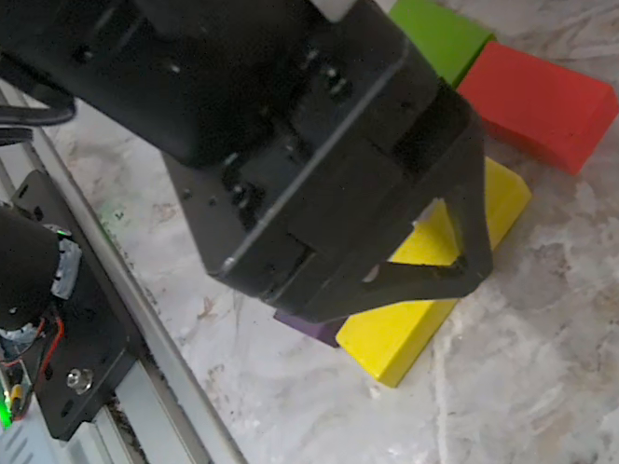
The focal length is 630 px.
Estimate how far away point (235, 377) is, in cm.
29.2
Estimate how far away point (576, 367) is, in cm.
21.3
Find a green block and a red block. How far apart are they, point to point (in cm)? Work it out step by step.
Green block: at (447, 36), depth ≈ 26.9 cm
Red block: at (547, 106), depth ≈ 23.3 cm
Offset across the image ≈ 5.2 cm
Depth offset = 26.9 - 23.3 = 3.6 cm
Total distance = √(offset across the image² + depth offset²) = √(5.2² + 3.6²) = 6.3 cm
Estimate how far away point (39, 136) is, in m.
0.473
